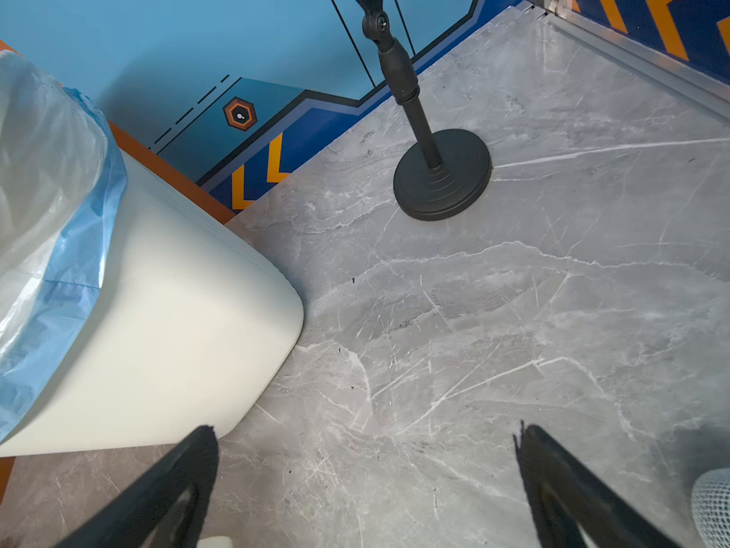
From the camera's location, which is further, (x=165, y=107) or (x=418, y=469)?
(x=165, y=107)

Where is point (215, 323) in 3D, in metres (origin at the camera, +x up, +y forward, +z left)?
(-0.040, 0.270, 0.131)

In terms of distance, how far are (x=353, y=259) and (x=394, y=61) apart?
201 millimetres

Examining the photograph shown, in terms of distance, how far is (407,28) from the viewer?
0.429 m

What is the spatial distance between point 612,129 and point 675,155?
0.056 meters

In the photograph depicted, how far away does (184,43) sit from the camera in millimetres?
370

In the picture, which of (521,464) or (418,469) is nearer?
(521,464)

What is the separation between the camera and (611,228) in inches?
10.18

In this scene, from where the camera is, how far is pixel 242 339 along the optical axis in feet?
0.977

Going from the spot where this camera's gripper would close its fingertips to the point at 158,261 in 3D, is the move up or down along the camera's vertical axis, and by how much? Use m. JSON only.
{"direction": "up", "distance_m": 0.056}

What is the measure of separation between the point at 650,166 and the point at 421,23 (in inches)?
13.49

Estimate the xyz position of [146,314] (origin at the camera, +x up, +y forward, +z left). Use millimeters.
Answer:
(-27, 223, 157)

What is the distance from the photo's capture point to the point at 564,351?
0.793 feet

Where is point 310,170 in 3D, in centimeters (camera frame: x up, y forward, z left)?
(15.8, 49.5, 8.8)

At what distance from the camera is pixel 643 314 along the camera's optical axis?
0.744 ft

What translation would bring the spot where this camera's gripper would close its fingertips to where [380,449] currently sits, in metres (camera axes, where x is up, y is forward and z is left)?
(-0.100, 0.185, -0.015)

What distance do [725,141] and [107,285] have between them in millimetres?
469

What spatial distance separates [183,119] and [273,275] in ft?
0.885

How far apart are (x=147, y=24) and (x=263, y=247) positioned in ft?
0.919

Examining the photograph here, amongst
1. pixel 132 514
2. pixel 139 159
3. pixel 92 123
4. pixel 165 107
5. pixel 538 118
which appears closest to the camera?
pixel 132 514

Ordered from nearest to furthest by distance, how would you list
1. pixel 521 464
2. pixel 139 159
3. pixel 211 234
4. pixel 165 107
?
pixel 521 464, pixel 211 234, pixel 165 107, pixel 139 159

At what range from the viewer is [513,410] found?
24.3 cm

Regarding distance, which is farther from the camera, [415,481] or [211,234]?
[211,234]

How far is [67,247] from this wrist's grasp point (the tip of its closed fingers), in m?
0.193

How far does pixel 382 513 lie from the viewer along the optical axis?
261mm

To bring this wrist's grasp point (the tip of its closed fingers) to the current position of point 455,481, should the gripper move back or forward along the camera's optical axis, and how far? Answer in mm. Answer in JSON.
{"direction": "forward", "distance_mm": 149}

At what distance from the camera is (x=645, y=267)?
23.7cm
